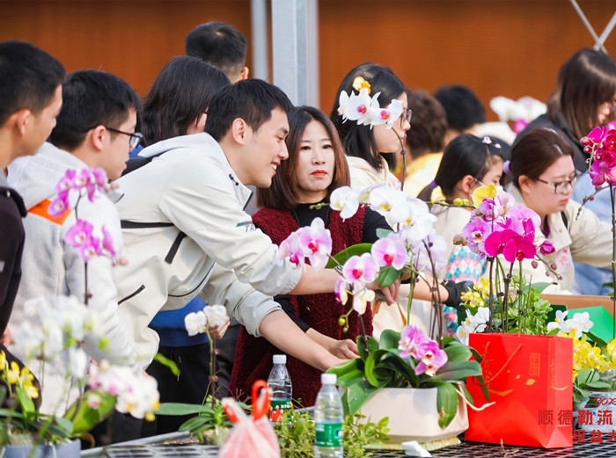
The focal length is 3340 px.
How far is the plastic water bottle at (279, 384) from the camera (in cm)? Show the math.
Edge pixels: (275, 354), (280, 421)
True size ≈ 19.0 cm
Apparent size = √((280 − 275)² + (421 − 354)²) = 67 px
Depth = focal length × true size ÷ apparent size = 3340 × 19.0 ÷ 67 = 947.2 cm
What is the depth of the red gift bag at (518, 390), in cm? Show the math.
Edge pixels: (518, 334), (518, 446)
True size ≈ 30.4 cm
Apparent size = 446 − 334 = 112 px
Depth = focal length × true size ÷ apparent size = 3340 × 30.4 ÷ 112 = 906.6 cm
